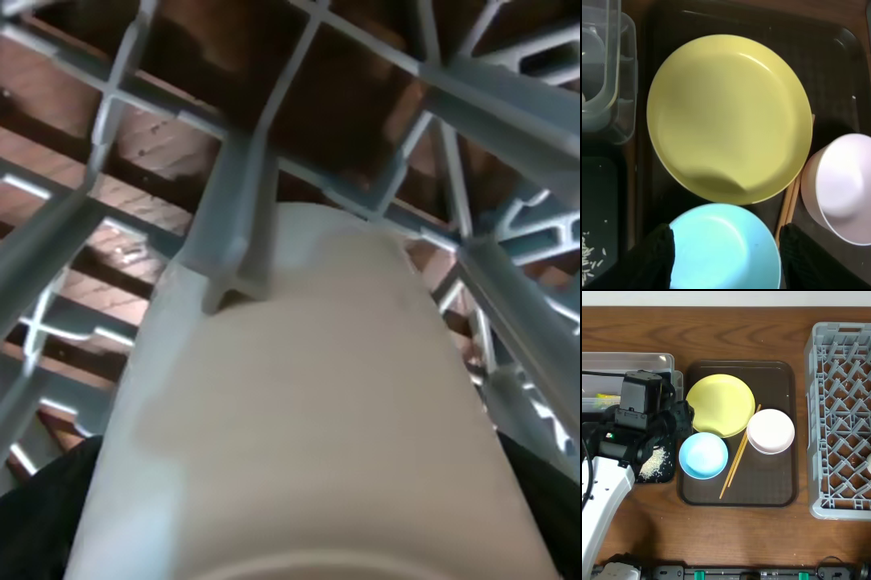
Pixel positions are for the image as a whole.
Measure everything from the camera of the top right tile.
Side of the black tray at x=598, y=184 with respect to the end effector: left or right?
Left.
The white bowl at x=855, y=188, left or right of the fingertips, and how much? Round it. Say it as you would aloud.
Right sixteen centimetres.
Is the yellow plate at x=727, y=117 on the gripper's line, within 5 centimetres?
Yes.
